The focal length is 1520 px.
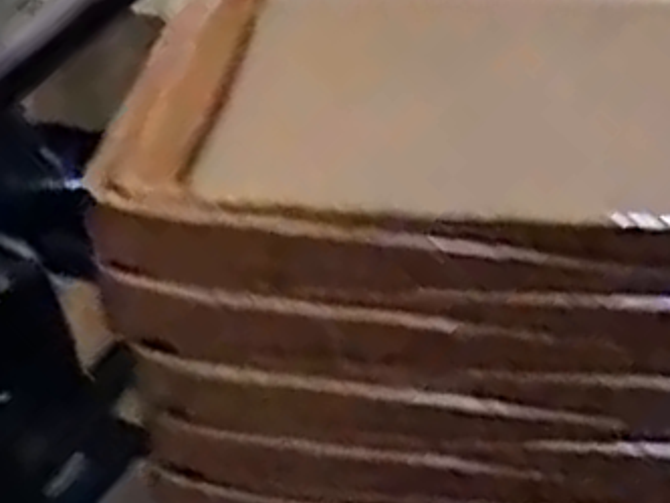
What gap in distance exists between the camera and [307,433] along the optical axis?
23.80 inches

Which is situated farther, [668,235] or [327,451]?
[327,451]

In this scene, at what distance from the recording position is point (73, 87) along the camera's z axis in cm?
106.3

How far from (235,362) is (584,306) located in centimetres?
13.9

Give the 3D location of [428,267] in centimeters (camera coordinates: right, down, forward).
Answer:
(3.3, 0.6, 53.0)

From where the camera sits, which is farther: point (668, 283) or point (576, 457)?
point (576, 457)

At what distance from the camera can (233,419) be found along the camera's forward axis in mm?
606

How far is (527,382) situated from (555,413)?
1.9cm

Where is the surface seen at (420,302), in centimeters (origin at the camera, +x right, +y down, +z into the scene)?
(3.1, 1.8, 54.3)

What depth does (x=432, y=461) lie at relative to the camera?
60.1 centimetres

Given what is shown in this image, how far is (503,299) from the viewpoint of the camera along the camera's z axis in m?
0.532

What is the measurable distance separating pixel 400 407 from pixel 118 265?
4.70 inches

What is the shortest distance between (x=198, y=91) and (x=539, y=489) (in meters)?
0.207

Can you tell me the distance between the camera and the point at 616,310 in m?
0.525

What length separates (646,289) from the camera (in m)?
0.515

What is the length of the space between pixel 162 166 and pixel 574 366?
0.555 ft

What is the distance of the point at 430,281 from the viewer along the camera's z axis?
535 millimetres

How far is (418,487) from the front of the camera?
615 mm

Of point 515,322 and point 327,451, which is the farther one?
point 327,451

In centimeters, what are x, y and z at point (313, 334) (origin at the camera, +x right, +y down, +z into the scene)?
(-0.8, 3.1, 56.6)

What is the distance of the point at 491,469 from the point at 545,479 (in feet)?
0.071
